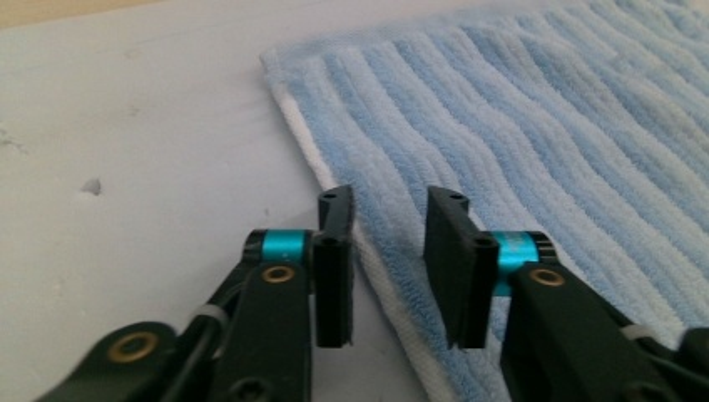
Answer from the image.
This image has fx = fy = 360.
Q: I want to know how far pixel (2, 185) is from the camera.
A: Approx. 11.1cm.
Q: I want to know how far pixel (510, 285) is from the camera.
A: Approx. 7.3cm.
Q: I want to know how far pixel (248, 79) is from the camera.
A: Approx. 14.7cm.
